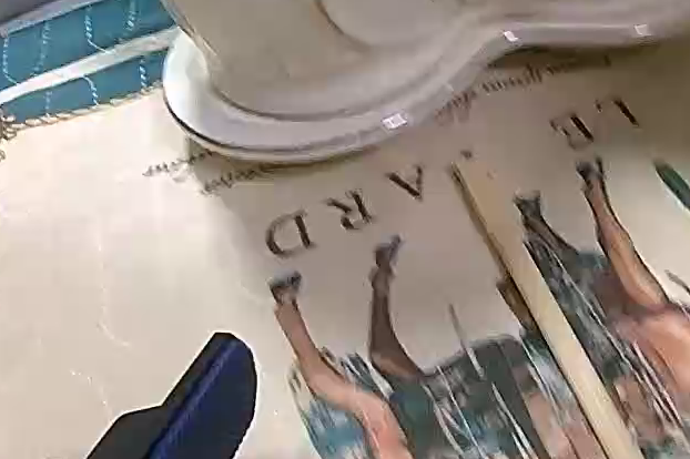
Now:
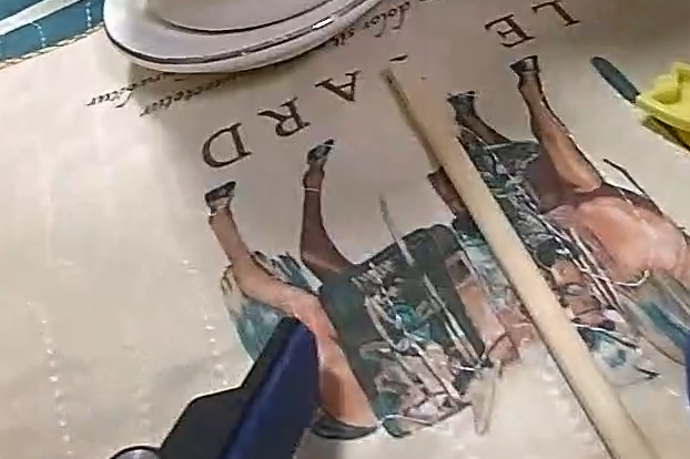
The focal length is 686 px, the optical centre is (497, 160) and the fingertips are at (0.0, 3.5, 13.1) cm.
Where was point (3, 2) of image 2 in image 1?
[54, 52]
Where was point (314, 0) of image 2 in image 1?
[384, 93]
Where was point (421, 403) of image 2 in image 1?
out of view
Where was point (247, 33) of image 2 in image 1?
[316, 123]
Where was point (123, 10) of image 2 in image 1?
[184, 82]
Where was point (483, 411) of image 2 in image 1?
out of view
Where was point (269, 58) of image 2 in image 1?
[337, 151]
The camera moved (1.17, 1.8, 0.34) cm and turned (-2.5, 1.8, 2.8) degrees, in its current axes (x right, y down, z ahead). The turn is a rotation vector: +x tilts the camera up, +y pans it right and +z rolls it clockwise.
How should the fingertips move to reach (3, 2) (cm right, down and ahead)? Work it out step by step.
In image 1: (54, 52)
Lens distortion: too large to triangulate
Depth ≈ 20.7 cm
Right of the camera ≈ -18.9 cm
Down from the camera ≈ -6.1 cm
Offset = (right, down, depth) - fingertips = (-18.9, -6.1, 20.7) - (0.0, 3.5, 13.1) = (-18.9, -9.6, 7.6) cm
Between the fingers? no
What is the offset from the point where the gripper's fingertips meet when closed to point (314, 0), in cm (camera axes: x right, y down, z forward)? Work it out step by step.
In image 1: (384, 93)
Lens distortion: too large to triangulate
Depth ≈ 16.9 cm
Right of the camera ≈ -4.7 cm
Down from the camera ≈ -4.1 cm
Offset = (right, down, depth) - fingertips = (-4.7, -4.1, 16.9) - (0.0, 3.5, 13.1) = (-4.7, -7.6, 3.8) cm
Between the fingers? no
